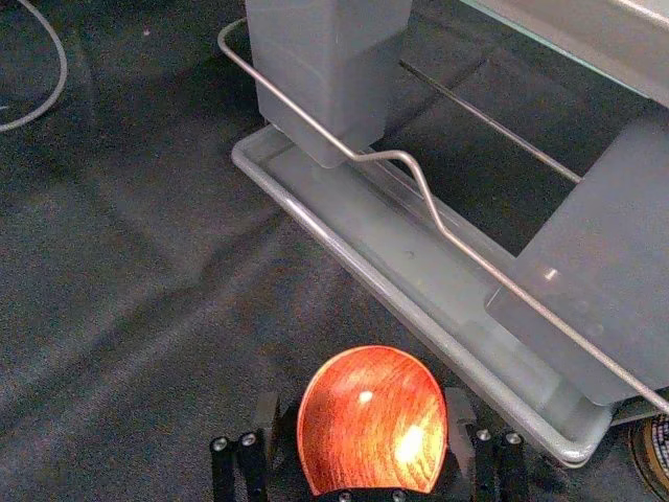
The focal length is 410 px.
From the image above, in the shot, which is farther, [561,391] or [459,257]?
[459,257]

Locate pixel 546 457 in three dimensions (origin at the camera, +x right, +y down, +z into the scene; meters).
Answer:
(0.093, 0.090, 0.179)

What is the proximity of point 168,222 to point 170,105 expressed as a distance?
0.321 feet

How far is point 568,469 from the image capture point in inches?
7.10

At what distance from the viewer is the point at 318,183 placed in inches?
9.60

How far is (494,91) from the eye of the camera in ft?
1.04

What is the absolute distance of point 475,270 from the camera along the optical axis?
221 millimetres

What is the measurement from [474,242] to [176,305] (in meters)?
0.16

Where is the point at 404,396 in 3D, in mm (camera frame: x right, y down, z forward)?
(30, 62, 176)

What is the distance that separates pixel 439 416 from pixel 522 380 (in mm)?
51

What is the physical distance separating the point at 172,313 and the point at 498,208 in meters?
0.20

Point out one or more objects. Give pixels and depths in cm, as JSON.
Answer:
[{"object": "long tray", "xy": [418, 273], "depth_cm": 21.8}]

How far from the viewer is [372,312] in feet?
0.70

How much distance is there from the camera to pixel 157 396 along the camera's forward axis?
0.609 ft

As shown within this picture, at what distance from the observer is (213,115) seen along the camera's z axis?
10.94 inches

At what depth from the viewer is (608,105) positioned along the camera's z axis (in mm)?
313

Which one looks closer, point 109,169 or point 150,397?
point 150,397

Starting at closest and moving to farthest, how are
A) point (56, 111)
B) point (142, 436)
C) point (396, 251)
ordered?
1. point (142, 436)
2. point (396, 251)
3. point (56, 111)
